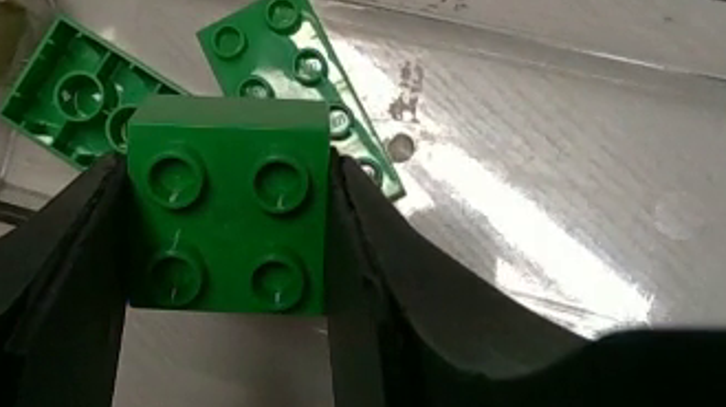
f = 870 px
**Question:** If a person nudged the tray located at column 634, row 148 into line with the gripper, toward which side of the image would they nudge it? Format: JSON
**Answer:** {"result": "left"}

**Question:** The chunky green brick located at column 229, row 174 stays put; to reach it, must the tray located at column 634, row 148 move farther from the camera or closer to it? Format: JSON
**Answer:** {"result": "closer"}

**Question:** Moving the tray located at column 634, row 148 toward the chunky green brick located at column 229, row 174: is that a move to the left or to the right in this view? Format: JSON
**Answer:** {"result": "left"}

